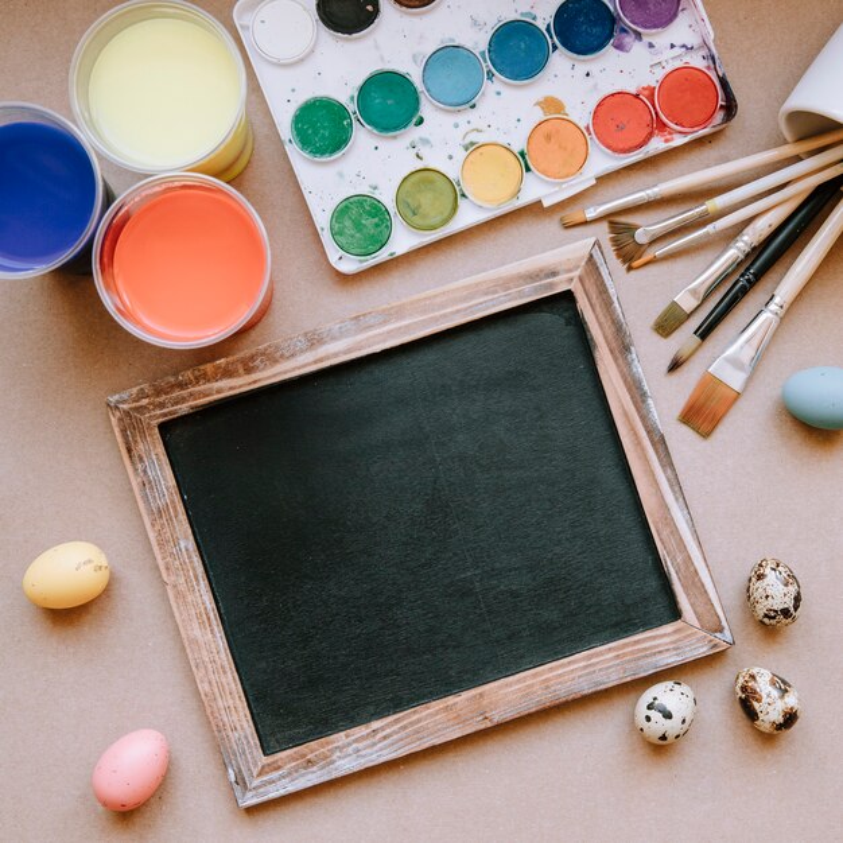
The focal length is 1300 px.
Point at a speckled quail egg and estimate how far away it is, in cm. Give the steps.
Pixel: (665, 713)
Edge pixels: (643, 735), (688, 687)
Size in the image = √((688 - 643)² + (735 - 687)²) = 66 px
Real size ≈ 3.1 cm
Distance from the camera = focal length · real size / size in the image = 1300 · 3.1 / 66 = 61.1 cm
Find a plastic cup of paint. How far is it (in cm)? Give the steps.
Pixel: (183, 261)
Edge pixels: (105, 217), (267, 307)
Size in the image = √((267 - 105)² + (307 - 217)²) = 185 px
Real size ≈ 8.6 cm
Distance from the camera = focal length · real size / size in the image = 1300 · 8.6 / 185 = 60.4 cm
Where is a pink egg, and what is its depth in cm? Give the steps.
Pixel: (131, 769)
Edge pixels: (101, 804), (160, 733)
Size in the image = √((160 - 101)² + (804 - 733)²) = 92 px
Real size ≈ 4.4 cm
Distance from the camera = focal length · real size / size in the image = 1300 · 4.4 / 92 = 62.2 cm
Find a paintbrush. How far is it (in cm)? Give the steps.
Pixel: (722, 267)
Edge pixels: (656, 331), (805, 193)
Size in the image = √((805 - 656)² + (331 - 193)²) = 203 px
Real size ≈ 9.9 cm
Distance from the camera = focal length · real size / size in the image = 1300 · 9.9 / 203 = 63.4 cm
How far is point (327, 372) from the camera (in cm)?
62.6
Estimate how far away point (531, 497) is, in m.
0.63
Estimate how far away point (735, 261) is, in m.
0.63
